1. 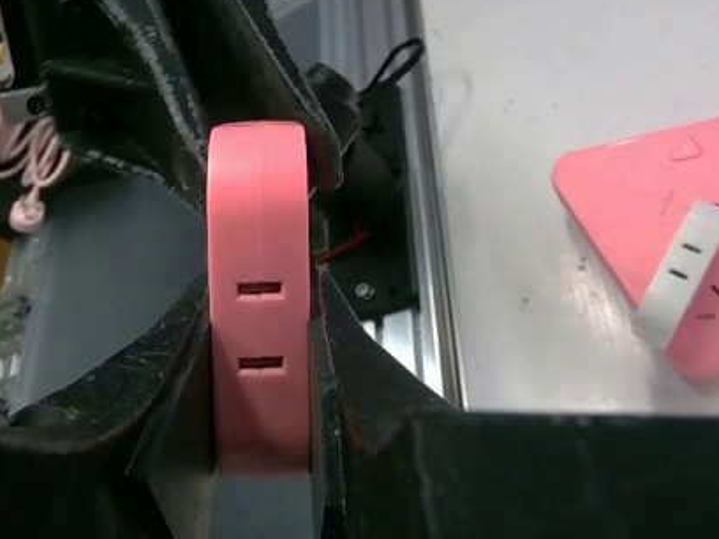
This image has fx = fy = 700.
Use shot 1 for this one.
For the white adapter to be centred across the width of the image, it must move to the left.
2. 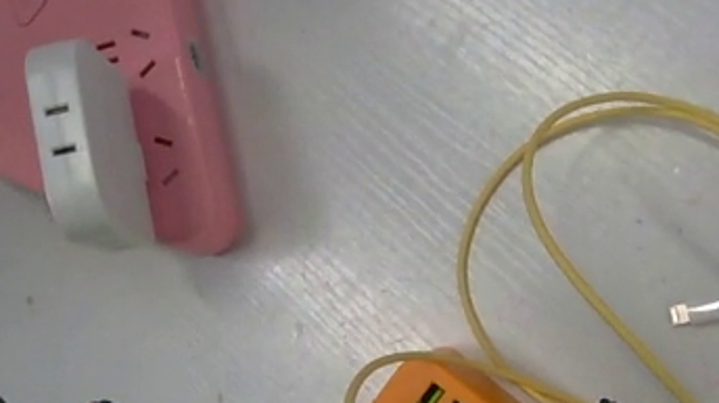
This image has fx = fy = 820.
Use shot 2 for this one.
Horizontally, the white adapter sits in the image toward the left.
